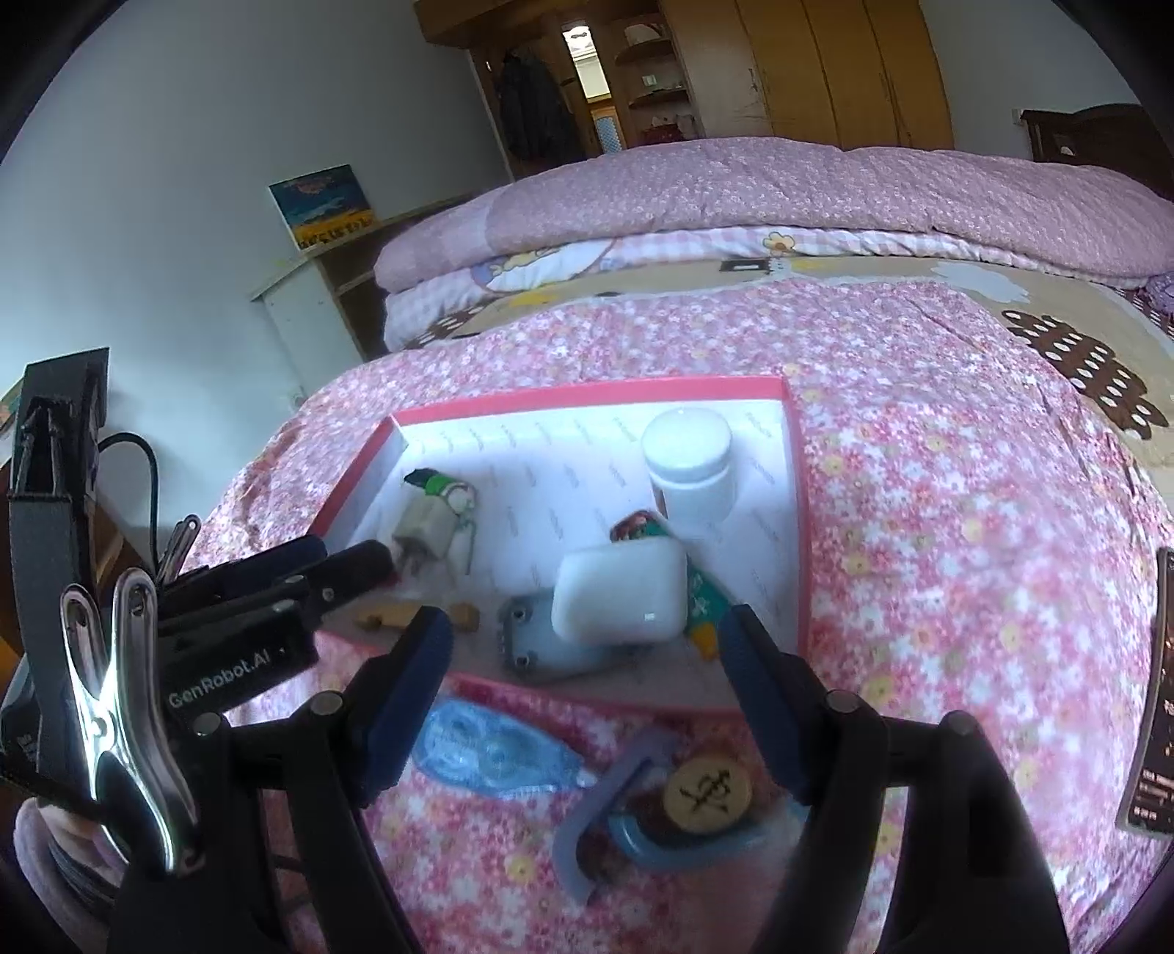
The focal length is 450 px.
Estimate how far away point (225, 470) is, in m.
1.129
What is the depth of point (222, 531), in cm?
34.0
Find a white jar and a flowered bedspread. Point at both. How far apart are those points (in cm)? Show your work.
White jar: pixel (687, 445), depth: about 19.1 cm
Flowered bedspread: pixel (923, 614), depth: about 14.8 cm
Offset in the image plane: about 12.3 cm
Depth offset = 19.1 - 14.8 = 4.3 cm
Total distance = sqrt(offset in the image plane^2 + depth offset^2) = sqrt(12.3^2 + 4.3^2) = 13.0 cm
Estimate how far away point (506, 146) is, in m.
2.621
